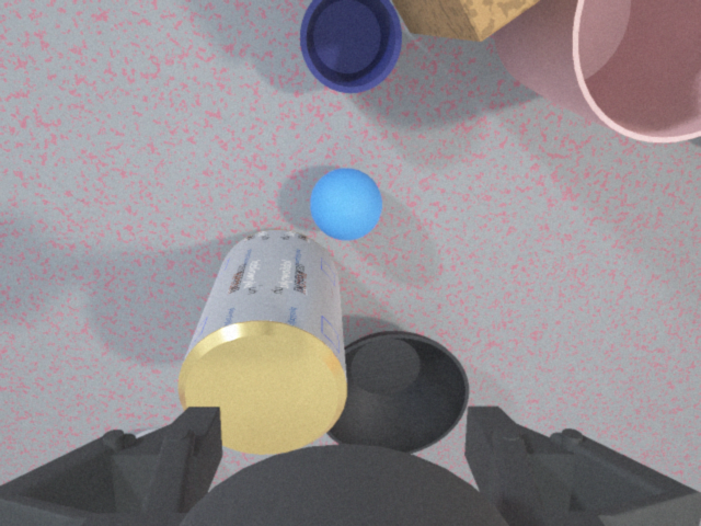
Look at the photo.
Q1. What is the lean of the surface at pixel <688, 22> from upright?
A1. 4°

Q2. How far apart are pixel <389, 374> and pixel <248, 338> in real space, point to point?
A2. 0.169m

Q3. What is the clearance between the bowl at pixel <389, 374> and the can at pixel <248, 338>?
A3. 0.011m

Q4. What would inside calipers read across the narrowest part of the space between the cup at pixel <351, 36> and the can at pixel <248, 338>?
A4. 0.087m

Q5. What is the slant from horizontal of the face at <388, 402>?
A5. 46°

